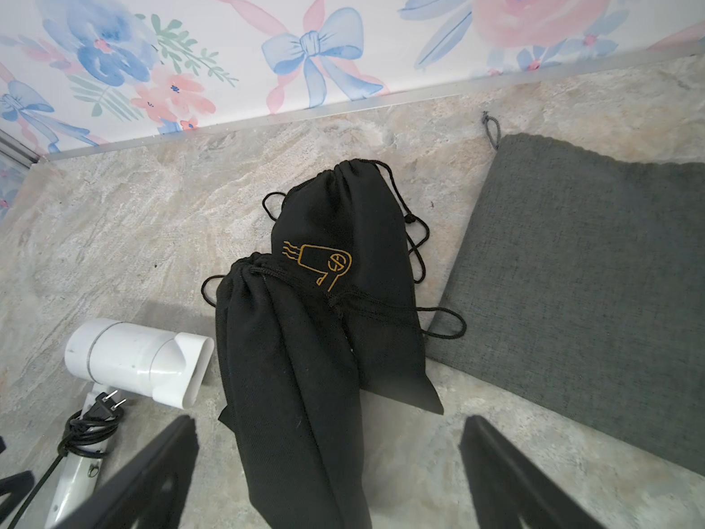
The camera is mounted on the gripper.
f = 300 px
Query: If the flat grey drawstring pouch had to be moved to sit on the centre marker, should it go right or left?
Result: left
Query: In the camera's view, would moving the gripper a little to the left bring it sideways nearer to the flat grey drawstring pouch?
Result: no
